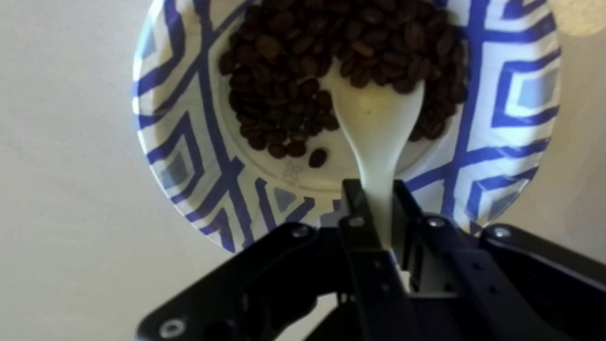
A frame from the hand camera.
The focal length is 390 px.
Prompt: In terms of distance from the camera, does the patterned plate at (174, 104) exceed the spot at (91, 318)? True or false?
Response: false

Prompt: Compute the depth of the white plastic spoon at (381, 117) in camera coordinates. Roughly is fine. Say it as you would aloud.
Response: one hundred sixty-three millimetres

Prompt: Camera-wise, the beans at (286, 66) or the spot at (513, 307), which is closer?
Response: the spot at (513, 307)

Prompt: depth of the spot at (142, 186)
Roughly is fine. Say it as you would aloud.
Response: two hundred millimetres

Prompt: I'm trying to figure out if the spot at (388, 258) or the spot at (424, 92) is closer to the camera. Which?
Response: the spot at (388, 258)

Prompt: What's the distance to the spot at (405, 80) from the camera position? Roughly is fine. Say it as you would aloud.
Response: one hundred sixty-two millimetres

